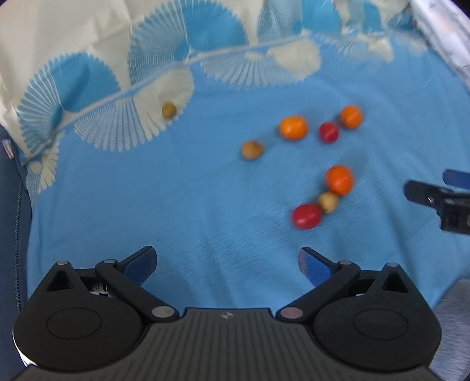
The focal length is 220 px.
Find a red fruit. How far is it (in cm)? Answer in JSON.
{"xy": [328, 132], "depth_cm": 26.7}
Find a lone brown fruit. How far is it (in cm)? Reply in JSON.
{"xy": [169, 110], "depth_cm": 33.4}
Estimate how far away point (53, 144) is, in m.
0.328
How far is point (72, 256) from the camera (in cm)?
25.4
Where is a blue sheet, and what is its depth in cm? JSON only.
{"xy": [191, 199], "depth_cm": 27.1}
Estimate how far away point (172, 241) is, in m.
0.250
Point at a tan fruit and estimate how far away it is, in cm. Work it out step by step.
Location: (252, 149)
Opposite edges: (240, 150), (263, 150)
Size in pixels = 263 − 240 = 23 px
Actual size ≈ 2.9 cm
Depth = focal length × actual size / size in pixels = 220 × 2.9 / 23 = 27.7 cm
